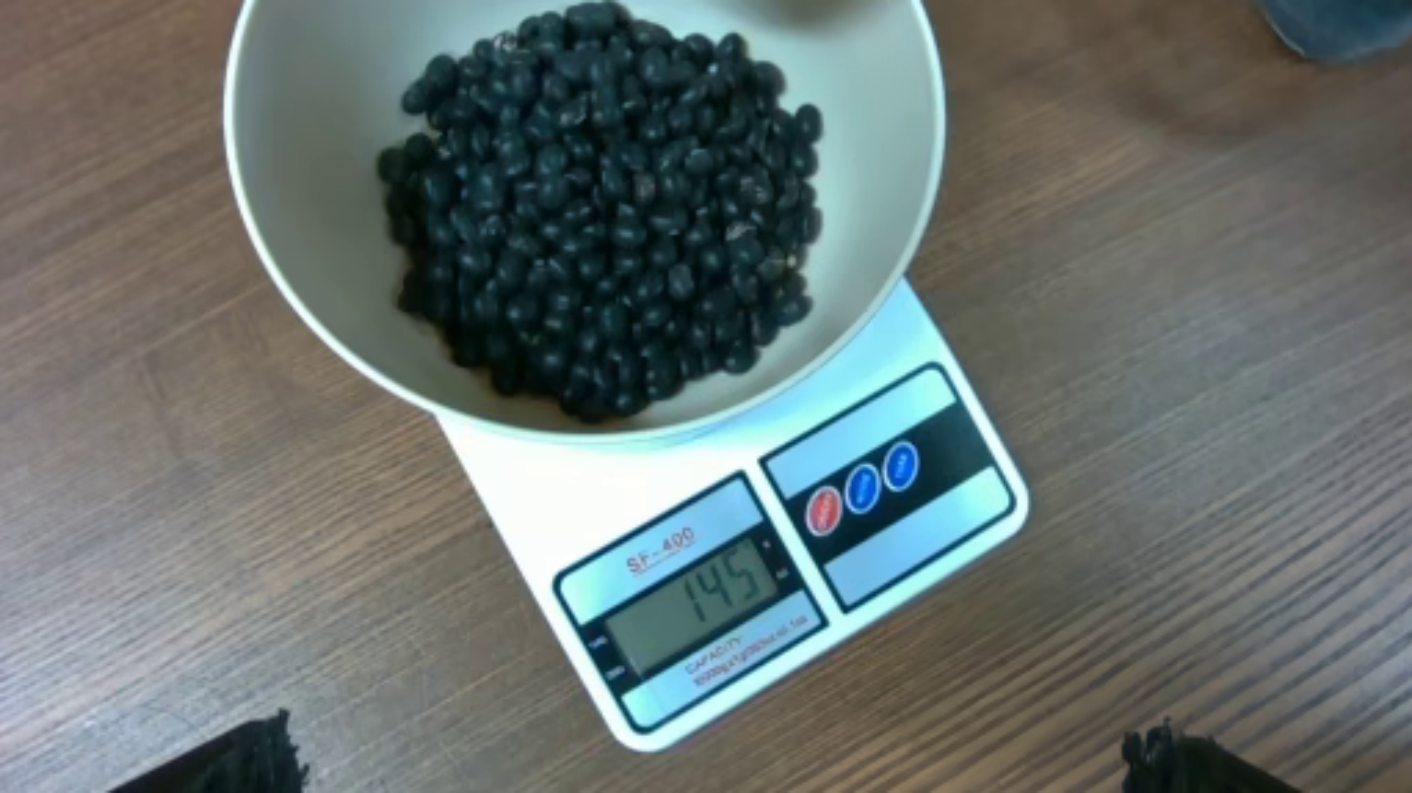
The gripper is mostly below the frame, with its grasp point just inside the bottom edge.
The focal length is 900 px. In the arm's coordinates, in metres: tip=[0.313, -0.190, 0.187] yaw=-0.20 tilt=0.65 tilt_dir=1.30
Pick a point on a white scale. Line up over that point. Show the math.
White scale: pixel (719, 551)
Where the gripper would land: (701, 679)
Error right in the picture ~ 0.004 m
Error up in the picture ~ 0.039 m
Picture right, in the arm's axes = (cos(yaw), sin(yaw)) = (cos(-0.20), sin(-0.20)) = (0.980, -0.199)
Picture up, in the arm's axes = (-sin(yaw), cos(yaw)) = (0.199, 0.980)
Move = error right * picture right + error up * picture up = 0.004 * (0.980, -0.199) + 0.039 * (0.199, 0.980) = (0.012, 0.037) m
Goal = tip + move = (0.313, -0.190) + (0.012, 0.037) = (0.325, -0.153) m
Distance to move = sqrt(0.012**2 + 0.037**2) = 0.039 m
Lined up before the move (within 0.02 m)? 0.039 >= 0.02, so no
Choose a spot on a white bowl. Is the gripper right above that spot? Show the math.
White bowl: pixel (352, 17)
Where the gripper would land: (701, 679)
Error right in the picture ~ -0.097 m
Error up in the picture ~ 0.173 m
Picture right, in the arm's axes = (cos(yaw), sin(yaw)) = (cos(-0.20), sin(-0.20)) = (0.980, -0.199)
Picture up, in the arm's axes = (-sin(yaw), cos(yaw)) = (0.199, 0.980)
Move = error right * picture right + error up * picture up = -0.097 * (0.980, -0.199) + 0.173 * (0.199, 0.980) = (-0.061, 0.189) m
Goal = tip + move = (0.313, -0.190) + (-0.061, 0.189) = (0.252, -0.001) m
Distance to move = sqrt((-0.061)**2 + 0.189**2) = 0.199 m
Lined up (within 0.02 m)? 0.199 >= 0.02, so no
